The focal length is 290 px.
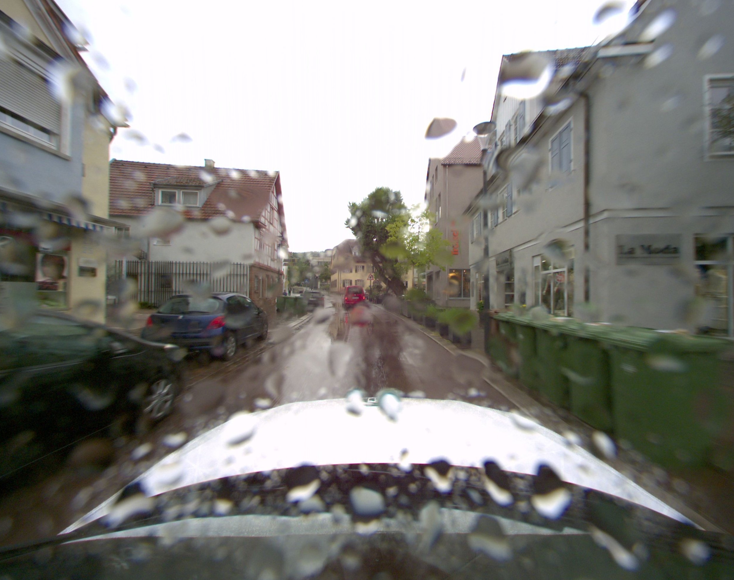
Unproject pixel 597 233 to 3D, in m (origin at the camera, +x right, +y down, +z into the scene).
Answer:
(5.15, -1.25, 6.31)

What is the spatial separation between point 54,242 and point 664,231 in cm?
1412

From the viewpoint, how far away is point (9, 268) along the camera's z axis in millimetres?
6795

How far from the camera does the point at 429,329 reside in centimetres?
1038

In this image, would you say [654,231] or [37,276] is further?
[37,276]

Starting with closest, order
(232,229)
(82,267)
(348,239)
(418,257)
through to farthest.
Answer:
(82,267) → (418,257) → (232,229) → (348,239)

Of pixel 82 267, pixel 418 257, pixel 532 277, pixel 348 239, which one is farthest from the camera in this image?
pixel 348 239

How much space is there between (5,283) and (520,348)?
35.0 feet

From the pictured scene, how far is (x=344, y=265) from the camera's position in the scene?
199ft

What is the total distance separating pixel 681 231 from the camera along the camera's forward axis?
589 centimetres

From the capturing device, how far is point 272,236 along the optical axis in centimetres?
2343

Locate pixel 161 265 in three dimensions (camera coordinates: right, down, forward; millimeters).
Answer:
(-12658, -1471, 17856)

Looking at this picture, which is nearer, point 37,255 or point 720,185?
point 720,185

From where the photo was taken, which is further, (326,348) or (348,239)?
(348,239)

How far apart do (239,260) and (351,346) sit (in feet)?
45.4

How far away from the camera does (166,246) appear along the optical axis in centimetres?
1796

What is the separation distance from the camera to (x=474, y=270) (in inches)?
668

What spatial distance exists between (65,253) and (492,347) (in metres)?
10.4

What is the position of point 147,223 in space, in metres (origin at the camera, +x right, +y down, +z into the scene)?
(-13.41, -3.99, 17.70)

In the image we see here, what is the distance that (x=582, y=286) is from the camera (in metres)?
6.61

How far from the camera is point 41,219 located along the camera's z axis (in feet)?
21.1

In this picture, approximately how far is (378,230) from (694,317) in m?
17.7

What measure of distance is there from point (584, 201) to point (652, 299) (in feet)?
8.09
